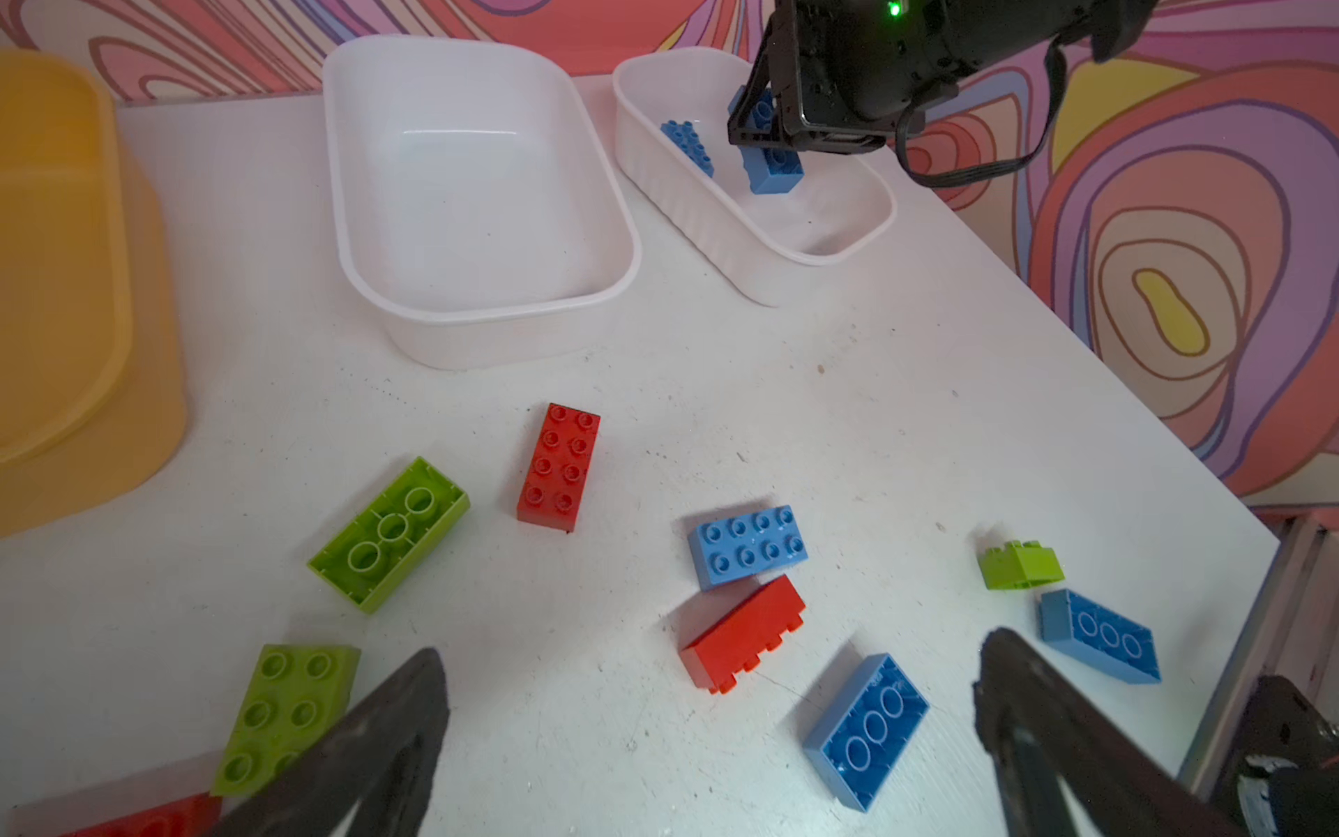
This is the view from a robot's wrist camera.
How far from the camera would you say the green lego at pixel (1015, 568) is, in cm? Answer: 30.1 cm.
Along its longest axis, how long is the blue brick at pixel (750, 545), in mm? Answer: 67 mm.
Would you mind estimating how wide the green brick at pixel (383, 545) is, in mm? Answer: 36 mm.
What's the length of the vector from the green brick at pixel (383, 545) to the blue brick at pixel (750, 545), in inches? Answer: 7.5 in.
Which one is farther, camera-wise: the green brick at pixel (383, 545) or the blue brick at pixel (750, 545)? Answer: The blue brick.
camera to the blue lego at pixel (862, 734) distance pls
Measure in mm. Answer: 239 mm.
